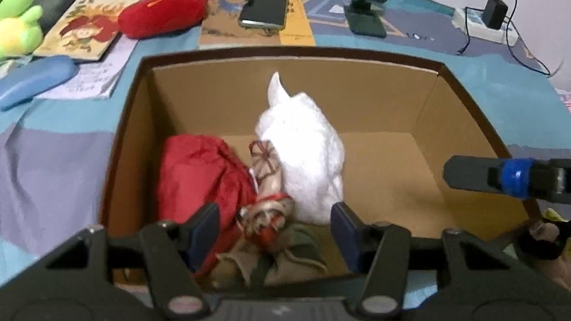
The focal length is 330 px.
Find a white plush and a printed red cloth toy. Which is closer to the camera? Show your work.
White plush: pixel (309, 147), depth ≈ 26.8 cm
Printed red cloth toy: pixel (179, 9), depth ≈ 47.5 cm
Compare the depths: 26.8 < 47.5
Answer: white plush
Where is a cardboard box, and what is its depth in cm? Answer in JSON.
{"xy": [400, 113], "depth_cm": 37.0}
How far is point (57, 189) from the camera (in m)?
0.296
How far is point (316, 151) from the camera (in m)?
0.267
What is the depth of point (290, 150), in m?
0.270
